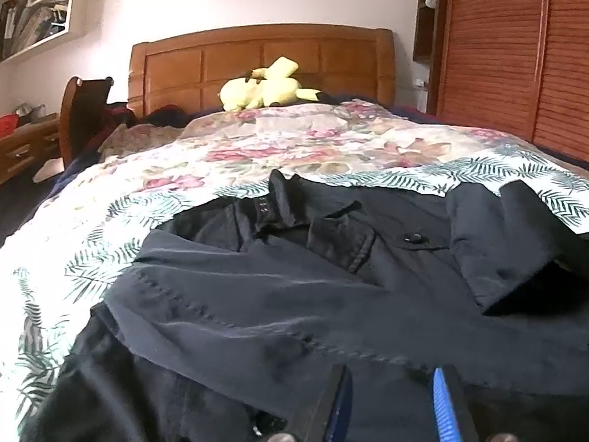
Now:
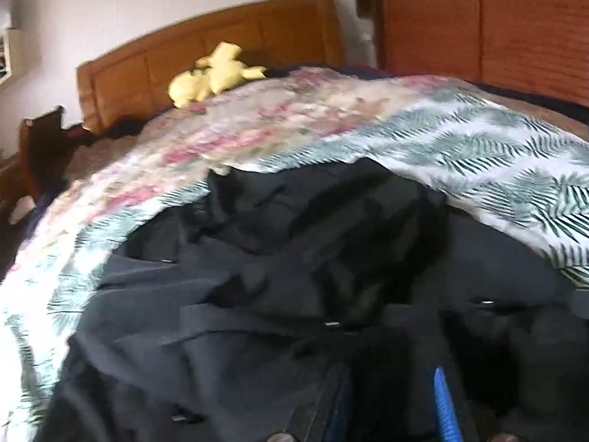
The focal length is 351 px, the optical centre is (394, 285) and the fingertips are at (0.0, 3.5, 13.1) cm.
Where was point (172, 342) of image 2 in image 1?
[243, 335]
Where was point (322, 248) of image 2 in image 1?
[406, 271]
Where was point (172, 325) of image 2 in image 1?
[238, 316]
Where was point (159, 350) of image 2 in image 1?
[222, 340]
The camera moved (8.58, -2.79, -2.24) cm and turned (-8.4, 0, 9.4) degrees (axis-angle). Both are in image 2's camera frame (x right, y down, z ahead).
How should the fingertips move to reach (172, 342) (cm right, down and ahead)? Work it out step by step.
In image 1: (243, 335)
Lens distortion: too large to triangulate
Estimated depth ≈ 24.3 cm
Right of the camera ≈ -18.1 cm
Down from the camera ≈ 4.7 cm
Offset = (right, down, depth) - fingertips = (-18.1, 4.7, 24.3) - (0.0, 3.5, 13.1) = (-18.1, 1.2, 11.2) cm
Is that point where the fingertips would close? no
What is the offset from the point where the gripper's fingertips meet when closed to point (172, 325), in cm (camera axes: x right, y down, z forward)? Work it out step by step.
In image 1: (238, 316)
Lens distortion: too large to triangulate
Estimated depth ≈ 27.0 cm
Right of the camera ≈ -20.0 cm
Down from the camera ≈ 3.6 cm
Offset = (right, down, depth) - fingertips = (-20.0, 3.6, 27.0) - (0.0, 3.5, 13.1) = (-20.0, 0.1, 13.9) cm
Is that point where the fingertips would close? no
